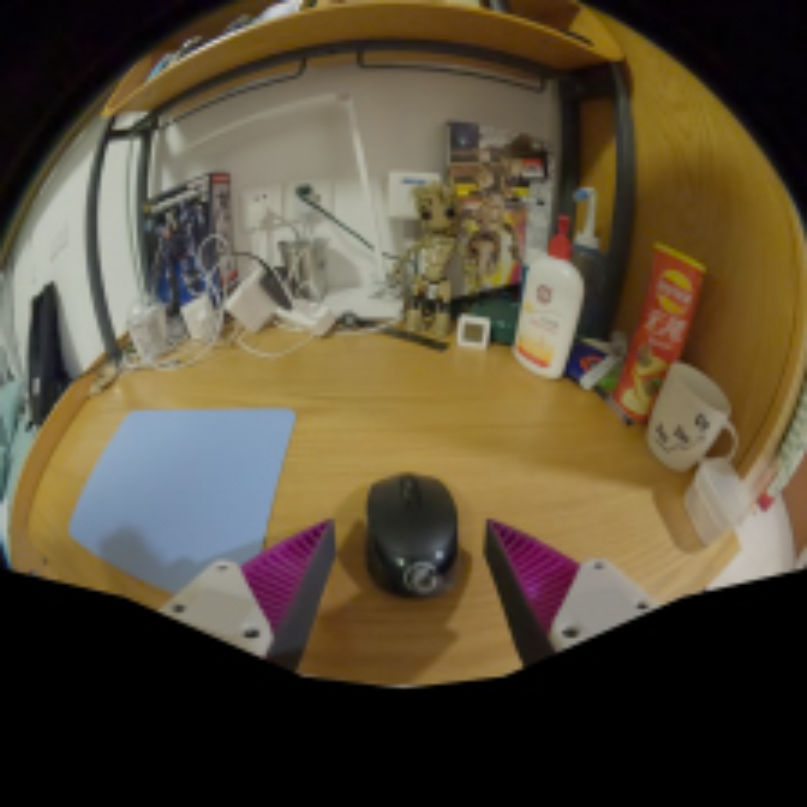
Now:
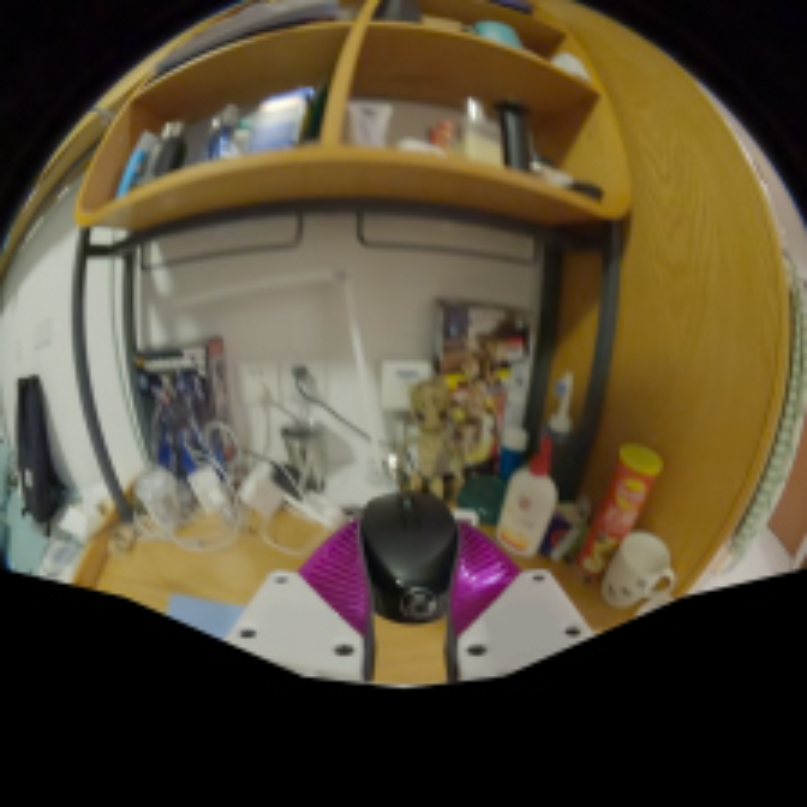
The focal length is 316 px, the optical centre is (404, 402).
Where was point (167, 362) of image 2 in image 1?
[172, 199]
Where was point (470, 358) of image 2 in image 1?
[482, 168]
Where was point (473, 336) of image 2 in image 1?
[484, 148]
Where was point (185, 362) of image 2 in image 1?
[189, 193]
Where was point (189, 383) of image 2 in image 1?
[191, 212]
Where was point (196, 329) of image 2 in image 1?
[203, 169]
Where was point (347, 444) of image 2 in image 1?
[352, 265]
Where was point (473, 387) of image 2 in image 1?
[488, 198]
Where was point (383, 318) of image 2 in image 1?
[391, 138]
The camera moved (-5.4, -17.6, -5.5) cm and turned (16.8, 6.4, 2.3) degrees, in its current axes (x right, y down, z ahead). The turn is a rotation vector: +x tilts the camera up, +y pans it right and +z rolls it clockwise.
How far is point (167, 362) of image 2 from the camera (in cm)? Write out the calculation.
In image 1: (172, 199)
Lens distortion: too large to triangulate
Depth by eye ≈ 45.3 cm
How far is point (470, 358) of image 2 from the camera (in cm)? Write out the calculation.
In image 1: (482, 168)
Lens distortion: too large to triangulate
Depth by eye ≈ 56.4 cm
